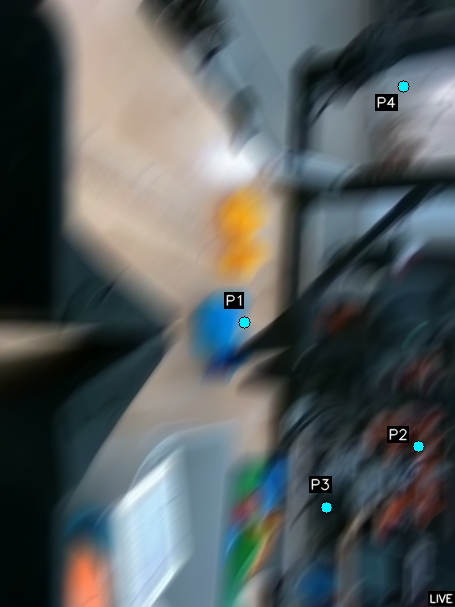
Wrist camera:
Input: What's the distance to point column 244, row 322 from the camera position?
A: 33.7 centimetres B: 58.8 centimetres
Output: B
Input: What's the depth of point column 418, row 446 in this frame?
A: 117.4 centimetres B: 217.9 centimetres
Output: B
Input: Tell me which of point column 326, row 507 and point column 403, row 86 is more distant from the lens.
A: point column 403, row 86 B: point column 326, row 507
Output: A
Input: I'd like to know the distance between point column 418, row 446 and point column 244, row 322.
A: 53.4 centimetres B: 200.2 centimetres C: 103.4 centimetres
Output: B
